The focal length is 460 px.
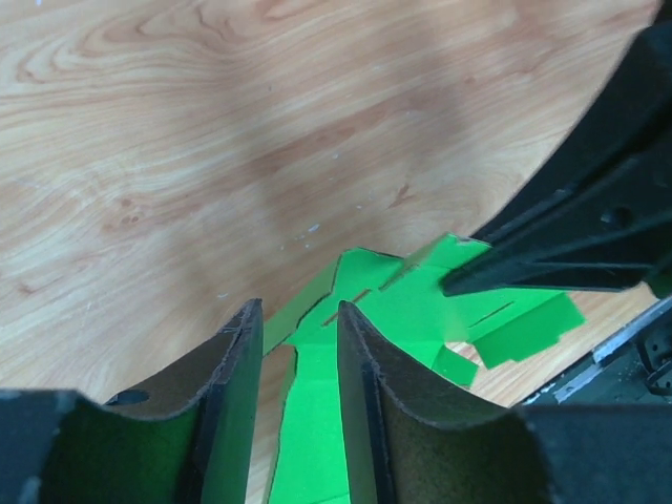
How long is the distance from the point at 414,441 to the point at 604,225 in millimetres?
142

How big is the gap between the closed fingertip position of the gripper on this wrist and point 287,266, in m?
0.169

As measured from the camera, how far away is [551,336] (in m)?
0.287

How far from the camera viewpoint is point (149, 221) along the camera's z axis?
0.925ft

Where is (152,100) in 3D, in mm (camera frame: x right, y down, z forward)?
(-117, -97, 281)

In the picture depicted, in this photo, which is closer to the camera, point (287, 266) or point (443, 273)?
point (443, 273)

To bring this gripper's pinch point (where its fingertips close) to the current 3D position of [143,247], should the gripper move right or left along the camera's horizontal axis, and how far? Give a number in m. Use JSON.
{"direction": "left", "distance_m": 0.110}

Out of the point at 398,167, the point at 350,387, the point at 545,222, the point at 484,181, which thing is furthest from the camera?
the point at 484,181

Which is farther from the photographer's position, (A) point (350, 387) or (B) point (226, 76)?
(B) point (226, 76)

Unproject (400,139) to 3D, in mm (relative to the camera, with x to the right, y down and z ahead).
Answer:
(48, -85, 347)

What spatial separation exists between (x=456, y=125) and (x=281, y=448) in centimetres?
26.9

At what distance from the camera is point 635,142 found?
149 millimetres

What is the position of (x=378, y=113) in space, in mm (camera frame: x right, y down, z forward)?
(31, -102, 339)

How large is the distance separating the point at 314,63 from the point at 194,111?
0.302 feet

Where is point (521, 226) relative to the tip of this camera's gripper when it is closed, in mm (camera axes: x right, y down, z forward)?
(84, -29, 34)

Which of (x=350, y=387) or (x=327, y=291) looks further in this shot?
(x=327, y=291)

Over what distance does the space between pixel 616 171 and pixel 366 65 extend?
225 mm

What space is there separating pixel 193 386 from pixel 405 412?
0.037 m

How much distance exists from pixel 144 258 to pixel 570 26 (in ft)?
1.311

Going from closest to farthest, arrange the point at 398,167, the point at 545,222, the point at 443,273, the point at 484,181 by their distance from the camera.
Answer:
the point at 545,222
the point at 443,273
the point at 398,167
the point at 484,181

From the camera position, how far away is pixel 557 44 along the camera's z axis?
0.400 m

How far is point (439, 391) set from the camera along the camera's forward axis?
8.0cm

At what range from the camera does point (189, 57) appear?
28.9cm

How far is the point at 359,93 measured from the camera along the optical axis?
33.3cm

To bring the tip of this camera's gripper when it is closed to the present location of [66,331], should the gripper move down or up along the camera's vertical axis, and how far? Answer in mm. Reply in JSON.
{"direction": "down", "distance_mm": 30}

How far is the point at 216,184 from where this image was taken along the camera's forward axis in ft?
0.975

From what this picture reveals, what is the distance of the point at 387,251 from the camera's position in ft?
1.130
